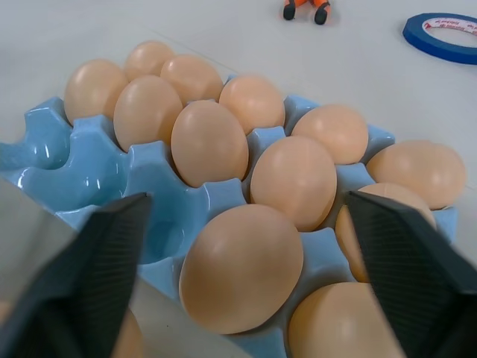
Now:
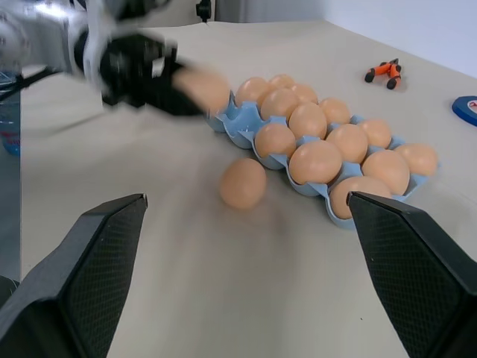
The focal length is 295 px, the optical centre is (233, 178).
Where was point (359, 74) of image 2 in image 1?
[274, 9]
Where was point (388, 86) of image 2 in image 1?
[317, 21]
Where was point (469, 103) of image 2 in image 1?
[423, 25]
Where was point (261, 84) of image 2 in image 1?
[108, 73]
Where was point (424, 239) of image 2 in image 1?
on the gripper
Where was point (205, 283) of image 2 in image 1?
out of view
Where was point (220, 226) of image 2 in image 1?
out of view
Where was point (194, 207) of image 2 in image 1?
out of view
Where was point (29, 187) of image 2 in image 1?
out of view
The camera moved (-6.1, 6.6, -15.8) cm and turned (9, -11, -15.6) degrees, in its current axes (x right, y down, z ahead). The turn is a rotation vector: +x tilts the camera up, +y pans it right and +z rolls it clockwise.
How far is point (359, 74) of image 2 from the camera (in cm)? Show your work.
In image 1: (274, 9)
Lens distortion: small
Corrected for the turn = (274, 9) rotated by (-9, 11, 15.6) degrees = (367, 82)
Parallax in x = 367 - 359 = 8 px, too small to triangulate
Depth by eye ≈ 54.0 cm
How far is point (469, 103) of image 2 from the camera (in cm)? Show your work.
In image 1: (423, 25)
Lens distortion: small
Corrected for the turn = (423, 25) rotated by (-9, 11, 15.6) degrees = (534, 128)
Parallax in x = 534 - 469 = 65 px
Pixels from centre = 534 - 233 = 301 px
Depth = (focal length * move right - pixels from centre * move ahead) / parallax = (295 * (-6.1) - 301 * (-15.8)) / 65 = (-1799.5 - (-4755.8)) / 65 = 2956.3 / 65 = 45.5 cm
